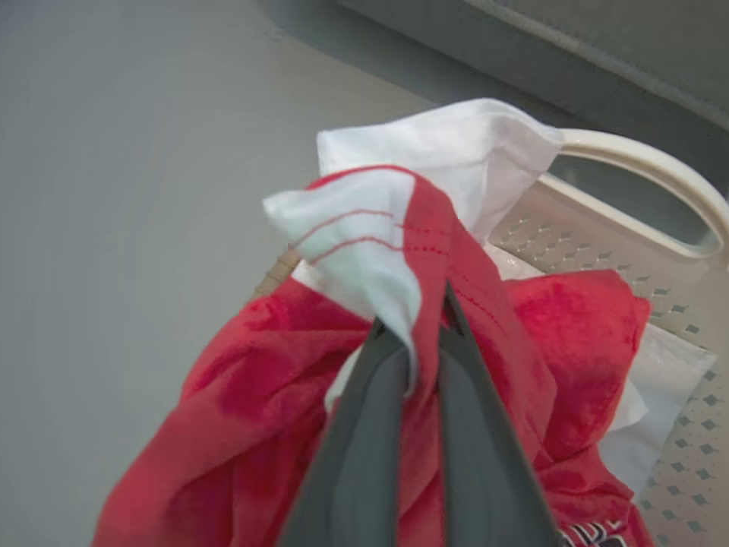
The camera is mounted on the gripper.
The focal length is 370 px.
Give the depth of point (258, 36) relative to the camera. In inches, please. ~13.5 in
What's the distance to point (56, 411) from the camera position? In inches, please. ~9.6 in
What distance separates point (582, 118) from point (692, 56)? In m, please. ~0.095 m
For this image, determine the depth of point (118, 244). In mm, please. ~277 mm
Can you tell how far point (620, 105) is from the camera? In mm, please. ~236 mm
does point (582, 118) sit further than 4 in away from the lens Yes
